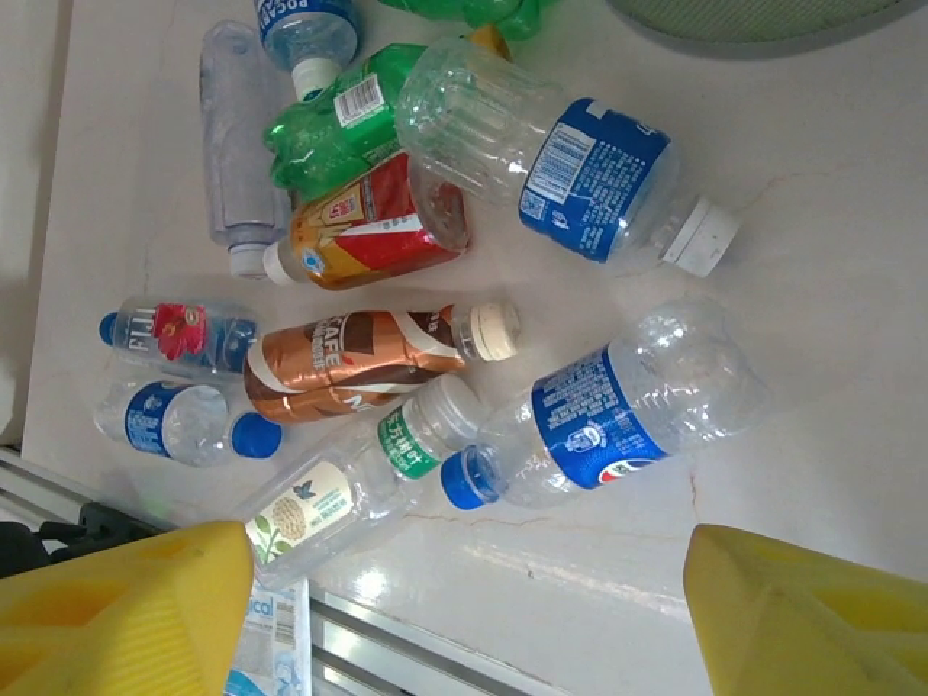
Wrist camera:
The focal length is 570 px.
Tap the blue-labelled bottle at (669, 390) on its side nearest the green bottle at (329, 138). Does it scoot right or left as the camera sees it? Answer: Right
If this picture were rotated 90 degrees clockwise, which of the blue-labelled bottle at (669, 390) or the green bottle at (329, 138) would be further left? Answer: The blue-labelled bottle
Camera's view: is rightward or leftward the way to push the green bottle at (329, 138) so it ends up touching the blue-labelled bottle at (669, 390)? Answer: Rightward
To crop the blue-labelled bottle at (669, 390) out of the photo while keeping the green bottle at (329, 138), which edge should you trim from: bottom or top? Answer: Bottom
